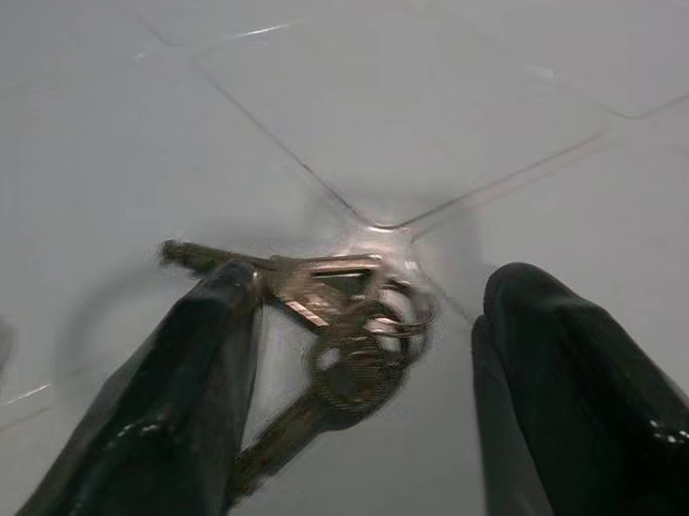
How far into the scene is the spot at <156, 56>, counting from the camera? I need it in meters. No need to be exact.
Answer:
0.17m.
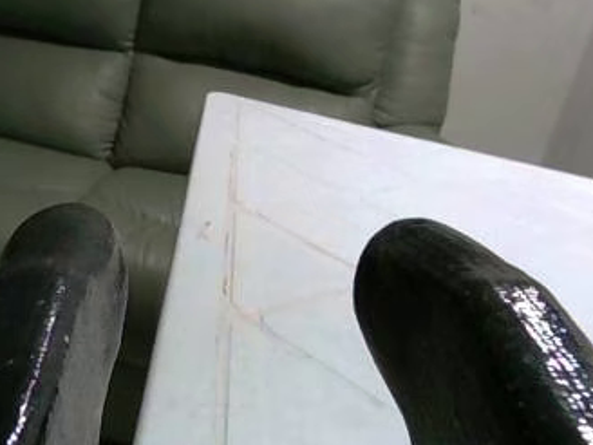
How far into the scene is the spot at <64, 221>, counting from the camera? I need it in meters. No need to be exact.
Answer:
0.09m.
